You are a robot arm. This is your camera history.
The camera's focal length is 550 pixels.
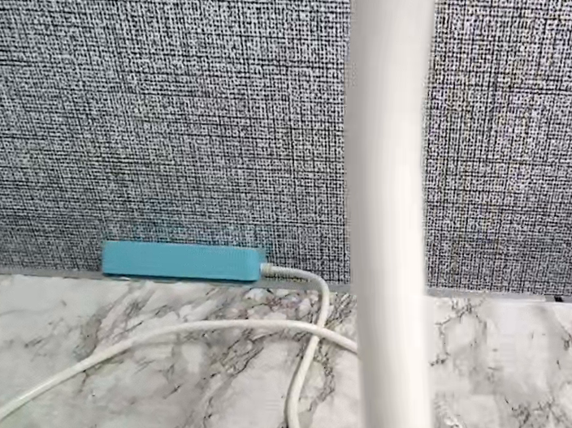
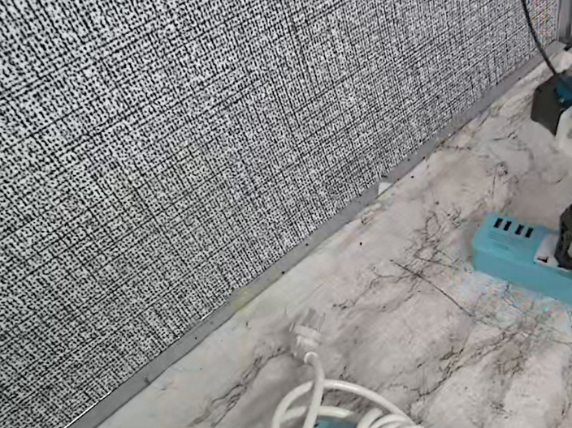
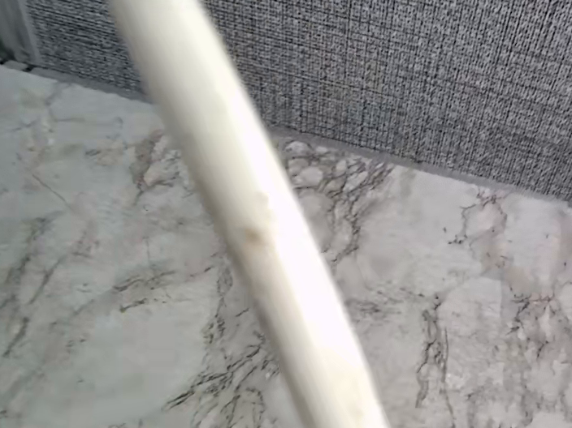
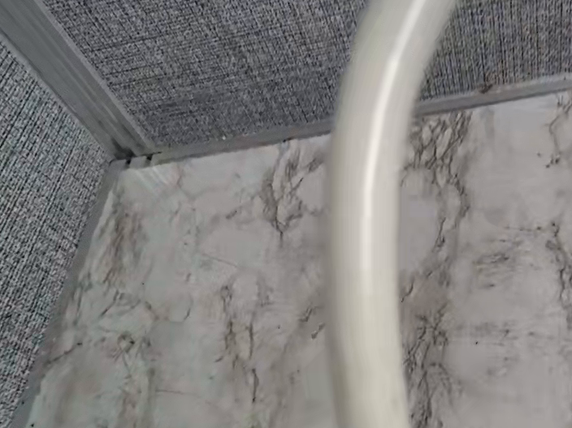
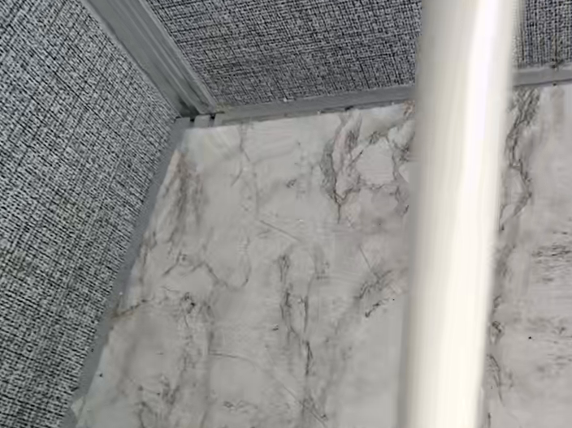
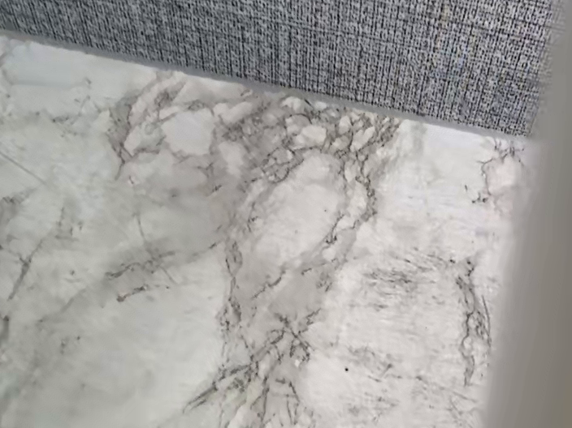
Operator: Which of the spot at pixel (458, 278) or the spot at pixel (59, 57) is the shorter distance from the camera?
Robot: The spot at pixel (458, 278)
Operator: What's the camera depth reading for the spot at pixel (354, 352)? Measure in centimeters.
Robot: Approx. 31.9 cm
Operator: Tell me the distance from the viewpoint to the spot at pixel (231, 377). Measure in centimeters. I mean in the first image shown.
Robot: Approx. 41.6 cm
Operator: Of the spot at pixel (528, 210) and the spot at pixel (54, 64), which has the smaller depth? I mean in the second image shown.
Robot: The spot at pixel (54, 64)
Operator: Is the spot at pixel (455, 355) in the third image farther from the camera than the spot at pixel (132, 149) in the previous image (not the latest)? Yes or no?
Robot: No
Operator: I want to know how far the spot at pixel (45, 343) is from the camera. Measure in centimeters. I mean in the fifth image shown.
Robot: Approx. 56.2 cm
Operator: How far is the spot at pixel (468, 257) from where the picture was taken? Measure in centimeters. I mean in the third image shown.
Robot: Approx. 44.4 cm
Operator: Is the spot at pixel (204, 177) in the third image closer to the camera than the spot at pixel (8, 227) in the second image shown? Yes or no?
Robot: Yes
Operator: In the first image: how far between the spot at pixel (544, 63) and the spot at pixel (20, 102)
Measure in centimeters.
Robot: Approx. 48.0 cm
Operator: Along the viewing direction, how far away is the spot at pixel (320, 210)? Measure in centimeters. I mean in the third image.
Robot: Approx. 48.0 cm
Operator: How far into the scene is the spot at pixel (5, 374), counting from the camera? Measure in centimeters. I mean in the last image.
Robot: Approx. 31.1 cm
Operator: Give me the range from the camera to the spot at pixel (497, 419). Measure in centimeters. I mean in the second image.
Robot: Approx. 39.4 cm
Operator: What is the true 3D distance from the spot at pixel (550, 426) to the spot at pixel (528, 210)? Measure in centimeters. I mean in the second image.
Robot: Approx. 21.9 cm
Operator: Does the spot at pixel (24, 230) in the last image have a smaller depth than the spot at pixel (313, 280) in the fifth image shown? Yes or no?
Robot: Yes
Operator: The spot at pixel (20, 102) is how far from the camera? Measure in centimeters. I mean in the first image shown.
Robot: Approx. 57.6 cm
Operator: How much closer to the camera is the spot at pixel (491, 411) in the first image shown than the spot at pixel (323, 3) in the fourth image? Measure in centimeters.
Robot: 23.0 cm
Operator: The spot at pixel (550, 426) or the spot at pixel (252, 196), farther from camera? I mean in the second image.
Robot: The spot at pixel (252, 196)
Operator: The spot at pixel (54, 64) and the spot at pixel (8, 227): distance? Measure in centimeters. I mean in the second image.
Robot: Approx. 11.7 cm
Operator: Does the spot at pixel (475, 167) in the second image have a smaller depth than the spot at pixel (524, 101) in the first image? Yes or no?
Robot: No
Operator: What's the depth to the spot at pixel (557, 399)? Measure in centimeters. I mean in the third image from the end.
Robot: Approx. 35.1 cm
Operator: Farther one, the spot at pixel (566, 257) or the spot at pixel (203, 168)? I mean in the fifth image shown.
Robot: The spot at pixel (203, 168)
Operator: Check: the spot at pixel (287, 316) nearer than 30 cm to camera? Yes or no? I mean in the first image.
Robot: No
